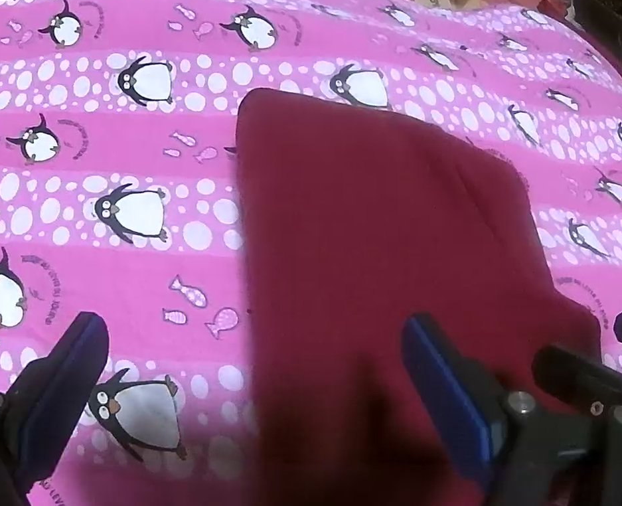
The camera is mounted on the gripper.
the pink penguin bedspread near (30, 170) distance from viewpoint: 25.5 cm
range to the folded maroon garment near (388, 290): 18.3 cm
the pink penguin bedspread near (30, 170) ↔ the folded maroon garment near (388, 290) distance: 27.1 cm
the surface at (566, 111) depth (from camera): 39.2 cm
the surface at (114, 92)-the surface at (226, 259) closer to camera: The surface at (226, 259)
